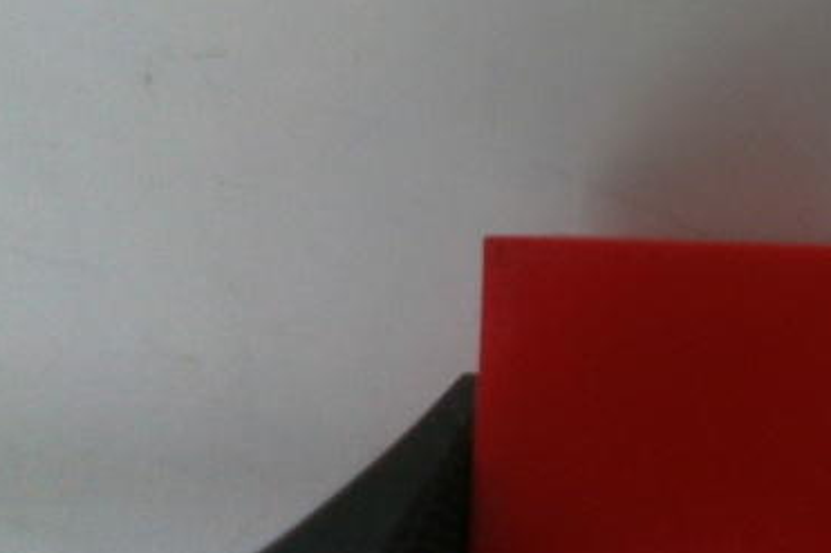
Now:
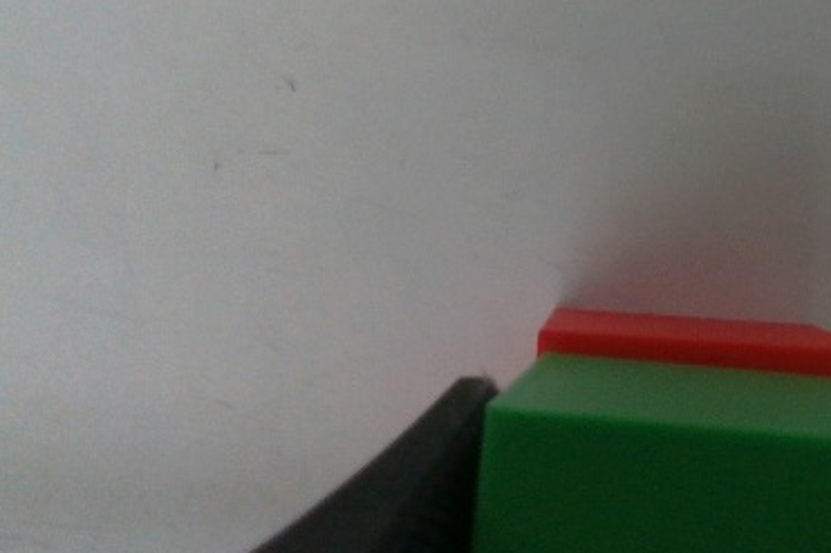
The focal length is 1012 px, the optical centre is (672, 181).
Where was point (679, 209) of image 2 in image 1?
[709, 89]
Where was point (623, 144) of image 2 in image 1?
[630, 9]
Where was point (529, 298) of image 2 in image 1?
[528, 215]
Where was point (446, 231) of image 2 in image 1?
[420, 138]
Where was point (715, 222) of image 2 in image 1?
[757, 103]
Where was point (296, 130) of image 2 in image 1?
[232, 27]
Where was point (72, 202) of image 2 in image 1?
out of view
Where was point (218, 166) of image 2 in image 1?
[149, 78]
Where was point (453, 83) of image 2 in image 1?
out of view
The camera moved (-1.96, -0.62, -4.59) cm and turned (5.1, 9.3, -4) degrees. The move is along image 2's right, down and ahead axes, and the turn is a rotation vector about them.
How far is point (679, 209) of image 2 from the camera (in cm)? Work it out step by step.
In image 1: (709, 89)
Lens distortion: small
Corrected for the turn = (709, 89) rotated by (-5.1, -9.3, 4) degrees = (547, 176)
Parallax in x = 547 − 679 = -132 px
Pixels from centre = 547 − 672 = -125 px
Depth = (focal length × move right − pixels from centre × move ahead) ÷ parallax = (1012 × (-1.96) − (-125) × (-4.59)) ÷ (-132) = (-1983.52 − 573.75) ÷ (-132) = -2557.27 ÷ (-132) = 19.4 cm
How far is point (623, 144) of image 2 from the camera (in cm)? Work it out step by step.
In image 1: (630, 9)
Lens distortion: small
Corrected for the turn = (630, 9) rotated by (-5.1, -9.3, 4) degrees = (473, 90)
Parallax in x = 473 − 623 = -150 px
Pixels from centre = 473 − 672 = -199 px
Depth = (focal length × move right − pixels from centre × move ahead) ÷ parallax = (1012 × (-1.96) − (-199) × (-4.59)) ÷ (-150) = (-1983.52 − 913.41) ÷ (-150) = -2896.93 ÷ (-150) = 19.3 cm
